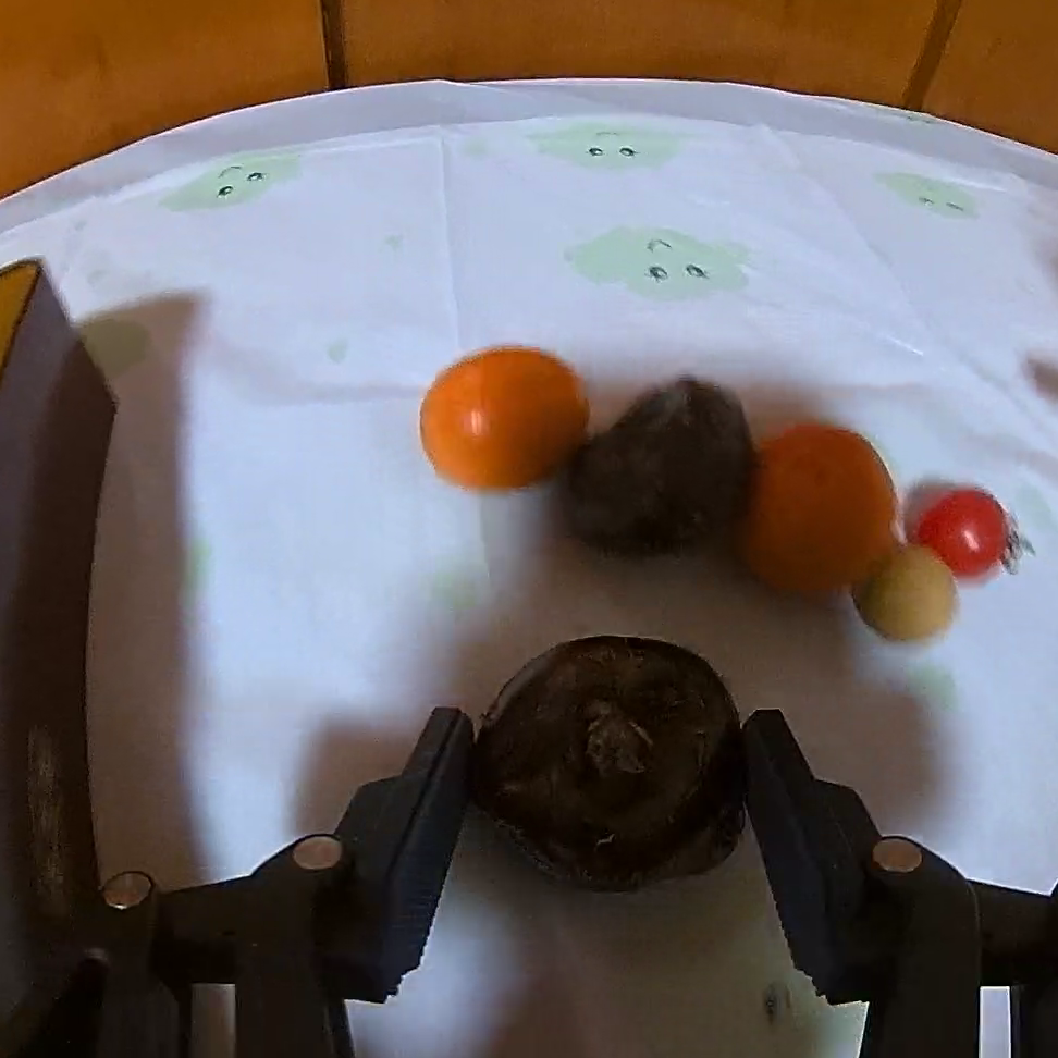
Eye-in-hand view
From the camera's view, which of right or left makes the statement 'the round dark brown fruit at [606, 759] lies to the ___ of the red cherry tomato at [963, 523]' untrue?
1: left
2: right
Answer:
2
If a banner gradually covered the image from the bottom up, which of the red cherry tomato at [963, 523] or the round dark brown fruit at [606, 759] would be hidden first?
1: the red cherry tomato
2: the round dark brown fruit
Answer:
2
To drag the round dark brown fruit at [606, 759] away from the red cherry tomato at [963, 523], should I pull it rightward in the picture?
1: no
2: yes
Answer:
1
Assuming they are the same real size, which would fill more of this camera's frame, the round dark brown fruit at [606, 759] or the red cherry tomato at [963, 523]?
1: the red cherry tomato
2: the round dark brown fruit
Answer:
2
